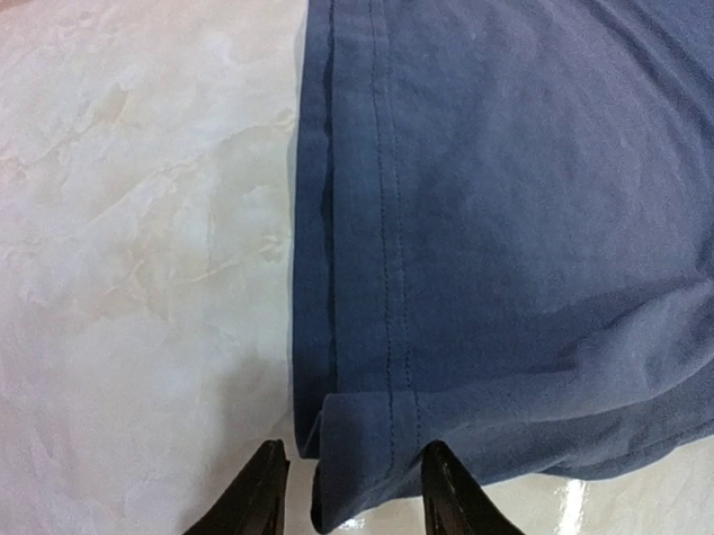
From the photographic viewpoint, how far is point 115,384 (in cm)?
11.4

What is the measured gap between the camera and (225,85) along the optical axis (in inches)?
5.30

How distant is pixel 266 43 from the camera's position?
5.49 inches

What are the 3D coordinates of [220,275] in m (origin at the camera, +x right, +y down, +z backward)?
(-0.046, 0.003, -0.124)

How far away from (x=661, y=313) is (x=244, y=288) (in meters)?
0.168

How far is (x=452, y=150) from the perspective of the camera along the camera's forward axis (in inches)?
5.39

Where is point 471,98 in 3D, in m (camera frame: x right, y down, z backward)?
(0.047, -0.069, -0.142)

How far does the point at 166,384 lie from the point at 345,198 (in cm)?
8.9

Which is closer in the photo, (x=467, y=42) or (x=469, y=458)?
(x=469, y=458)

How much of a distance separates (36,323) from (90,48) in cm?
12.9

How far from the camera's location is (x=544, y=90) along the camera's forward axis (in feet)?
0.482

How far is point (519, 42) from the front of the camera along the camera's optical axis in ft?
0.494

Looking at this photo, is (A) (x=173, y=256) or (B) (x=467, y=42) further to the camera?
(B) (x=467, y=42)

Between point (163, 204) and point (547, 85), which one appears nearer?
point (163, 204)

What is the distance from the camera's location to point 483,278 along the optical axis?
5.11 inches

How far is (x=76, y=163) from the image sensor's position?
12.4 cm

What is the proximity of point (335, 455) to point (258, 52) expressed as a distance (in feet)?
0.499

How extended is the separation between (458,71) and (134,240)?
14.5cm

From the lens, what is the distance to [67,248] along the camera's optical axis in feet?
0.389

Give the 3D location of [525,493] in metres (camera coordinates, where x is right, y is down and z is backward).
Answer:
(0.065, 0.088, -0.121)

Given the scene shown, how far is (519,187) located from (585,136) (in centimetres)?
4.9
